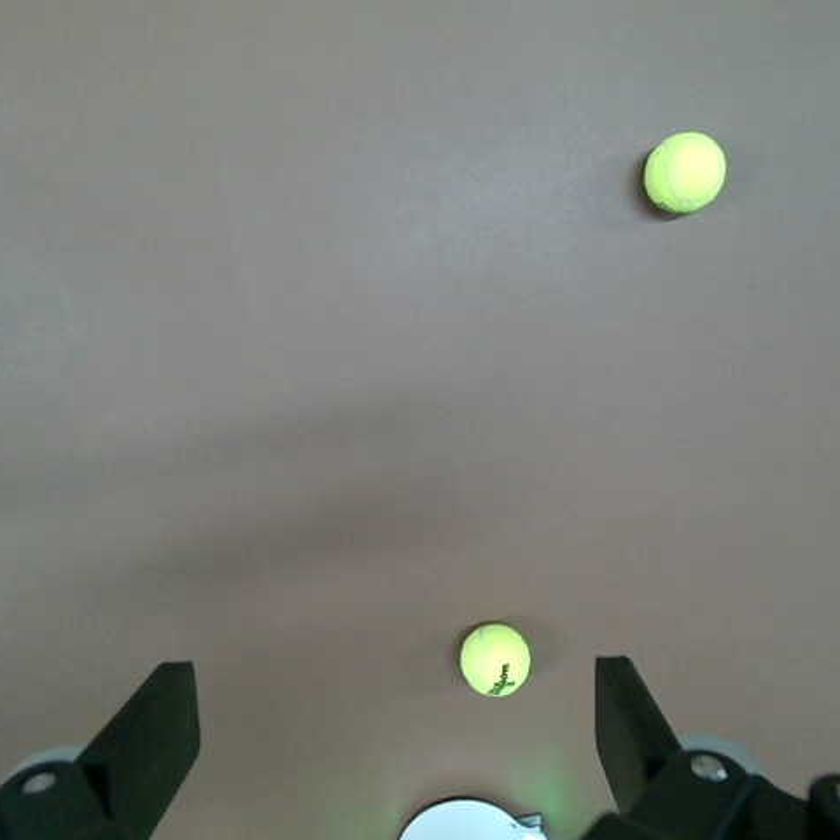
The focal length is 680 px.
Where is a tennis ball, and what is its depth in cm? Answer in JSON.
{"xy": [685, 174], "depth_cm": 56.4}
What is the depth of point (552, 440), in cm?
65.6
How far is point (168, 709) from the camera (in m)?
0.135
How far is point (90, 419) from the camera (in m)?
0.641
